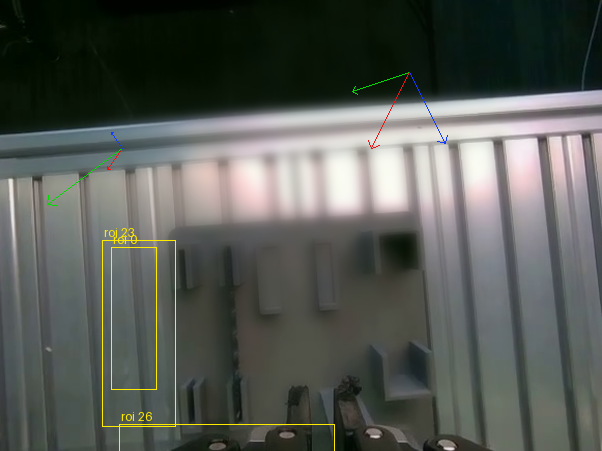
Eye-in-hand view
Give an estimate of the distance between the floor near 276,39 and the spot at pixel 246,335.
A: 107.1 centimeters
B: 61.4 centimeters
A
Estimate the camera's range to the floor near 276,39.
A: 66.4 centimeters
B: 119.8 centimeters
B
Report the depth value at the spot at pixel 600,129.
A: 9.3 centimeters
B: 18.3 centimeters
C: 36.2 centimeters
C
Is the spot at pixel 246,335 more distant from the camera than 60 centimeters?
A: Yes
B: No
B
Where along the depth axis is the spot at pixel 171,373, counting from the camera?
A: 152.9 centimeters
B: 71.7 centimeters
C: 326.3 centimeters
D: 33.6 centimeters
D
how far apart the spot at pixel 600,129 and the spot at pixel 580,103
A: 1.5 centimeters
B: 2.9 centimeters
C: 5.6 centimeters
B
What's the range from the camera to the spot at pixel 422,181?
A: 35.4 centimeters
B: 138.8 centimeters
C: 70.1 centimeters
A
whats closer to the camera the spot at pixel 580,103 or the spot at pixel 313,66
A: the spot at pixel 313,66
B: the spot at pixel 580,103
B
